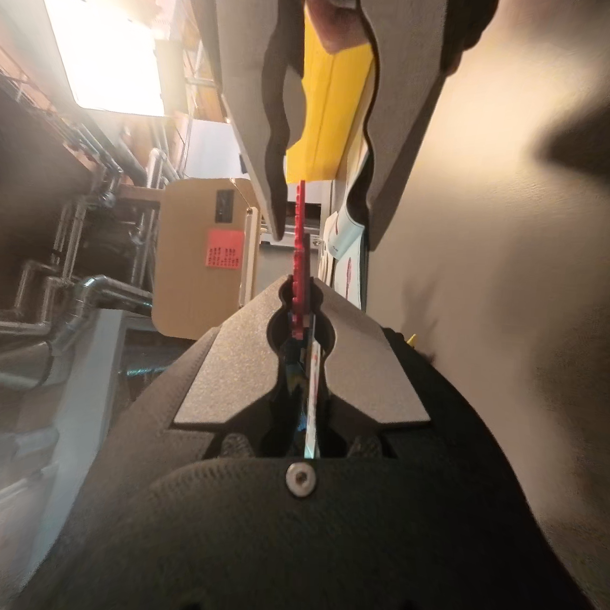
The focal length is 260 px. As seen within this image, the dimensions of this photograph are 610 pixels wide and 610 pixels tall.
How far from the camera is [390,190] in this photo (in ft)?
0.336

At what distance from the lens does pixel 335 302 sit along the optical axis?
11.0cm

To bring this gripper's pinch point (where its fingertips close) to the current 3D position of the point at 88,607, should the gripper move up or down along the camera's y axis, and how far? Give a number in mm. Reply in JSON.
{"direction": "down", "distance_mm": 58}

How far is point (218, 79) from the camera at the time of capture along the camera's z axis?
10.1cm

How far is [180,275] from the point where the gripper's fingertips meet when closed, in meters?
0.481

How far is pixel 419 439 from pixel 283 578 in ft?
0.128

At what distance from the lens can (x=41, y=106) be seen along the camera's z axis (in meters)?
2.433

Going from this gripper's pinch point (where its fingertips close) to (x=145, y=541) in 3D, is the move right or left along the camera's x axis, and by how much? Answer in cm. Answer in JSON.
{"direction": "left", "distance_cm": 2.6}

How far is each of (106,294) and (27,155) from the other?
1303 mm

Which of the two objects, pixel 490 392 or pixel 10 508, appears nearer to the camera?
pixel 490 392

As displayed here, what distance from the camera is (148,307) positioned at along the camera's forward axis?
11.279 feet

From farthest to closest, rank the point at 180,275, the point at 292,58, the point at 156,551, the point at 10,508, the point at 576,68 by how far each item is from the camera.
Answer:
the point at 10,508, the point at 180,275, the point at 292,58, the point at 576,68, the point at 156,551

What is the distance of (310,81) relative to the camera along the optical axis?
1.119 ft

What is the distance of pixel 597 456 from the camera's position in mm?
70

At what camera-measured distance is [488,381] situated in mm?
108

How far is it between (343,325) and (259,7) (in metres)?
0.112

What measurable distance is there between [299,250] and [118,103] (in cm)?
90.9

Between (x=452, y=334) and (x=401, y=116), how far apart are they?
10.1 centimetres

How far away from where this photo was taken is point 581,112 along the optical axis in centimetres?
8.1

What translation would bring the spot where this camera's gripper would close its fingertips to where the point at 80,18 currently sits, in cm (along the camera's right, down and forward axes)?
(-50.8, -63.2, 42.6)

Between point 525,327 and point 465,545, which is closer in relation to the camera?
point 465,545

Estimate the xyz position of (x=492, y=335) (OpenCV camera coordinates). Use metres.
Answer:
(0.079, 0.013, 0.108)

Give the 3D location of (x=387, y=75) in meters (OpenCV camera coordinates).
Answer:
(0.027, -0.075, 0.084)

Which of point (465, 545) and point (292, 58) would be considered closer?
point (465, 545)

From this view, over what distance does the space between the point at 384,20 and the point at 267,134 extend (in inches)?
1.98

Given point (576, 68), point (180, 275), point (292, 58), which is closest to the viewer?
point (576, 68)

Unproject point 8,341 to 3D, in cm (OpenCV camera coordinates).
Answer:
(-247.0, 30.1, 213.4)
